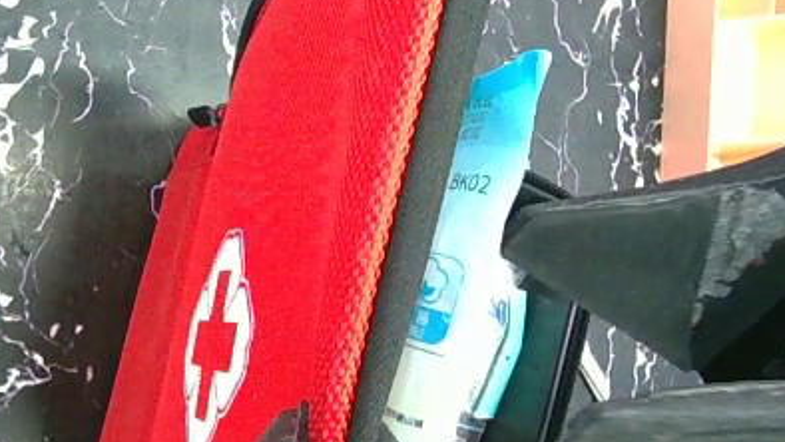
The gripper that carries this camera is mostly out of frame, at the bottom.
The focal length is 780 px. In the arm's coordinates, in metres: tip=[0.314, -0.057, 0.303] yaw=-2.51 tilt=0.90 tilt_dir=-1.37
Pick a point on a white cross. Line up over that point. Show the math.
White cross: at (218, 341)
Going straight down, the gripper lands at: (86, 324)
Error right in the image ≈ -0.009 m (as if seen from straight overhead; perspective puts the point's pixel right of the landing spot)
Error up in the image ≈ 0.013 m (as if seen from straight overhead; perspective puts the point's pixel below the landing spot)
Image right, in the arm's axes = (cos(yaw), sin(yaw)) = (cos(-2.51), sin(-2.51)) = (-0.807, -0.590)
Image up, in the arm's axes = (-sin(yaw), cos(yaw)) = (0.590, -0.807)
Move = error right * image right + error up * image up = -0.009 * (-0.807, -0.590) + 0.013 * (0.590, -0.807) = (0.015, -0.005) m
Target = tip + move = (0.314, -0.057) + (0.015, -0.005) = (0.329, -0.062) m
Distance to move = sqrt(0.015^2 + (-0.005)^2) = 0.016 m
Lined up already (within 0.02 m)? 0.016 < 0.02, so yes
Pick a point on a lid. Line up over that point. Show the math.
Lid: at (321, 184)
Going straight down, the gripper lands at: (86, 324)
Error right in the image ≈ -0.006 m (as if seen from straight overhead; perspective puts the point's pixel right of the landing spot)
Error up in the image ≈ 0.045 m
Image right, in the arm's axes = (cos(yaw), sin(yaw)) = (cos(-2.51), sin(-2.51)) = (-0.807, -0.590)
Image up, in the arm's axes = (-sin(yaw), cos(yaw)) = (0.590, -0.807)
Move = error right * image right + error up * image up = -0.006 * (-0.807, -0.590) + 0.045 * (0.590, -0.807) = (0.031, -0.033) m
Target = tip + move = (0.314, -0.057) + (0.031, -0.033) = (0.345, -0.090) m
Distance to move = sqrt(0.031^2 + (-0.033)^2) = 0.045 m
Lined up already (within 0.02 m)? 0.045 >= 0.02, so no
